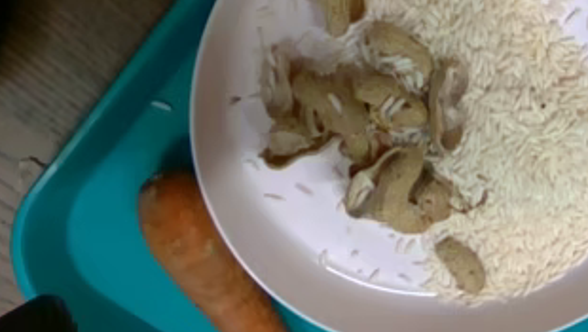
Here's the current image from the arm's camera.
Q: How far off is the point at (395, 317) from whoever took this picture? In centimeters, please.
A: 24.1 centimeters
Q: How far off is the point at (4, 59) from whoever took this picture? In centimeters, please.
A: 21.2 centimeters
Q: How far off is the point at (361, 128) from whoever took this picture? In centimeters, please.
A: 19.7 centimeters
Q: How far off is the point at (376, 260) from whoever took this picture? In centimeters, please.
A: 24.1 centimeters
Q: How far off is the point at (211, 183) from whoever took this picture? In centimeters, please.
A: 20.8 centimeters
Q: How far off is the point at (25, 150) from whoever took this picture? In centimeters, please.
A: 22.6 centimeters
